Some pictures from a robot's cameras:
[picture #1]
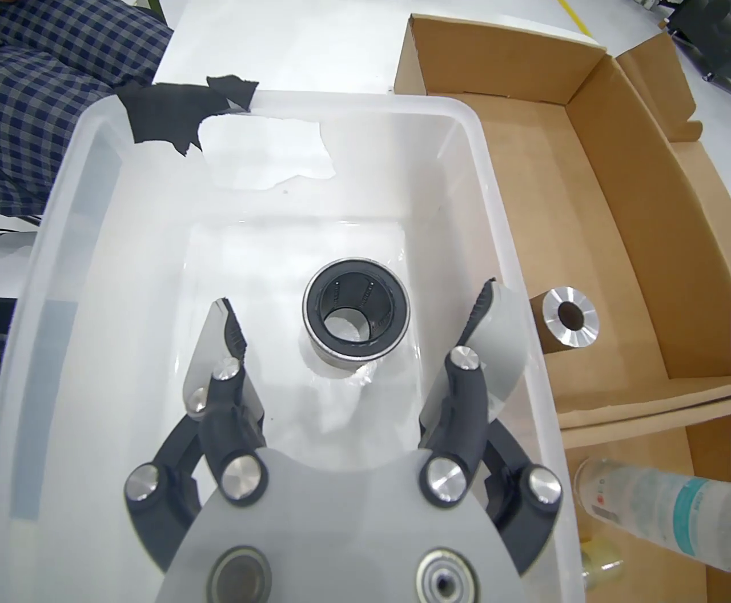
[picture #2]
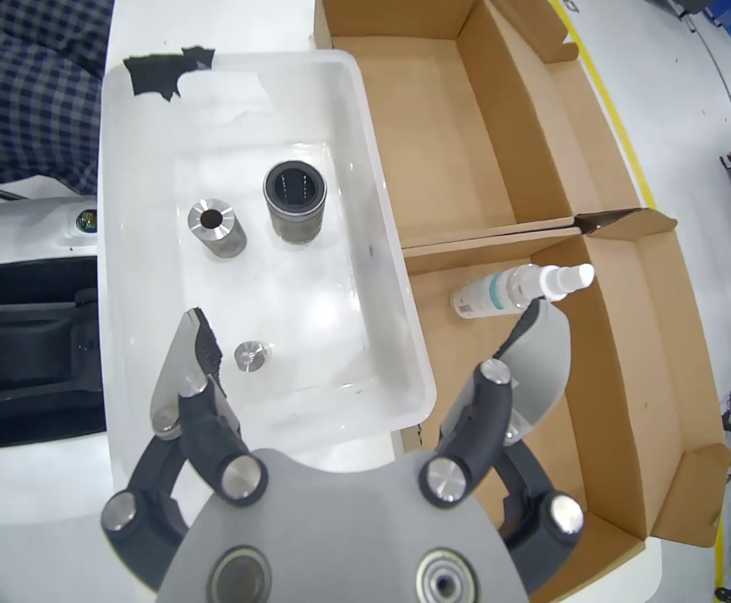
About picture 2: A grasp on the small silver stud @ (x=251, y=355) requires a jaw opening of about 26 millimeters.
